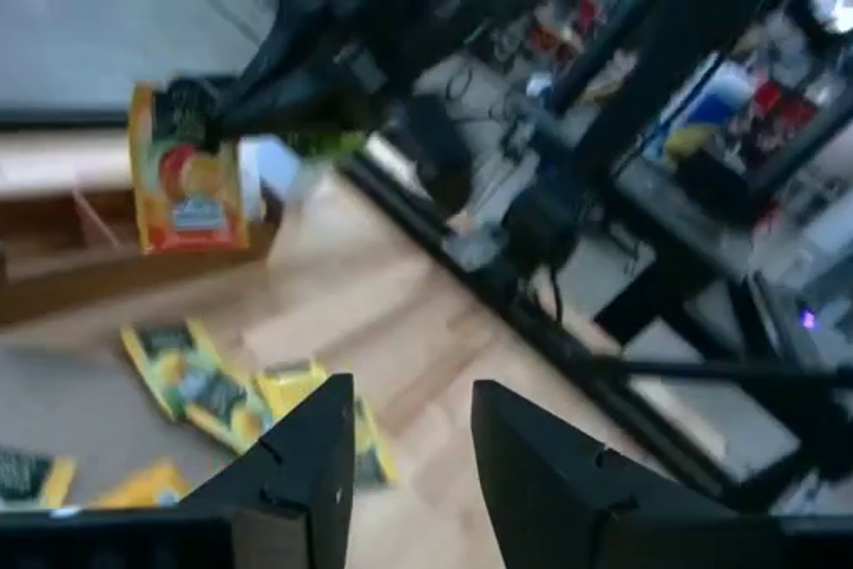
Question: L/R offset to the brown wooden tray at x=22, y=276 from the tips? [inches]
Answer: left 9

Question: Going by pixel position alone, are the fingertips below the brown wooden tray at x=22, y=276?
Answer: yes

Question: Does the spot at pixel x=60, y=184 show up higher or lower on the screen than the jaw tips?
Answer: higher

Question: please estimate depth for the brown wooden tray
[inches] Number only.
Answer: 13

